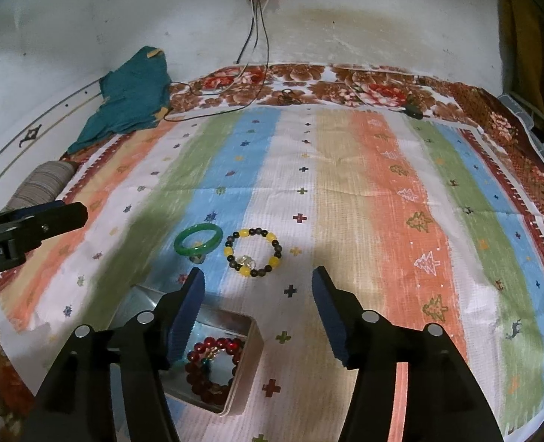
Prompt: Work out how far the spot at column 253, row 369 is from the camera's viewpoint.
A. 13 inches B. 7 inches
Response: B.

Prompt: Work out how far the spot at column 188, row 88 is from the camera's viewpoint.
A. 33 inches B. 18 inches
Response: A.

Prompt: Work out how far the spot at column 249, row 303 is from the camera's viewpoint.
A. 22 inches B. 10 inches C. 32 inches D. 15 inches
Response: B.

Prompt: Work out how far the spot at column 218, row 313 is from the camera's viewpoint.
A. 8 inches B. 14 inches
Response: A.

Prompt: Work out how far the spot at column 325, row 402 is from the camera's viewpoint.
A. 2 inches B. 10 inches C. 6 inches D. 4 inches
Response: C.

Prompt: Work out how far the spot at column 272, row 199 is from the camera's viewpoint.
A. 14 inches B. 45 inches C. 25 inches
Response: A.

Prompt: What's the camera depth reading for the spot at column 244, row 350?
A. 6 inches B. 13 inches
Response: A.

